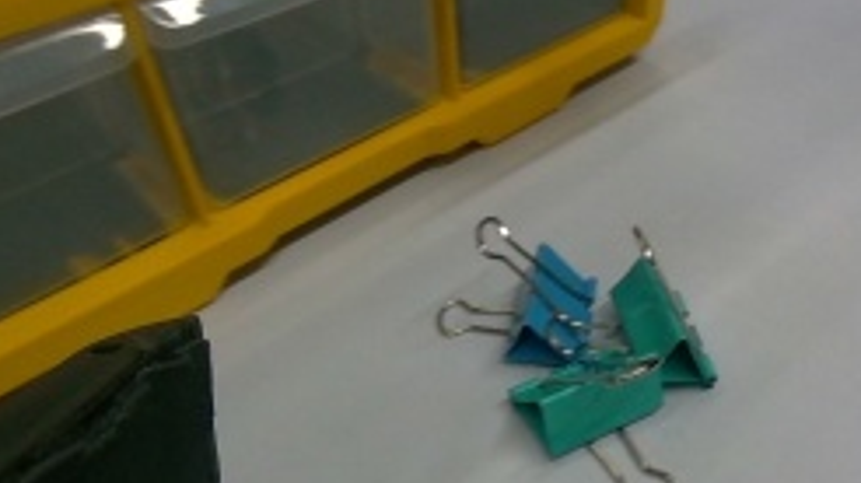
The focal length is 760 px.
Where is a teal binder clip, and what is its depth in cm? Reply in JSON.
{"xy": [656, 327], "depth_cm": 24.4}
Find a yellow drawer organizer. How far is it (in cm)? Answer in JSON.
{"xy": [75, 110], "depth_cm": 22.6}
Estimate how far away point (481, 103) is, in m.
0.334
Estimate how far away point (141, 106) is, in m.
0.240
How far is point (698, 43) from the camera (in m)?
0.419
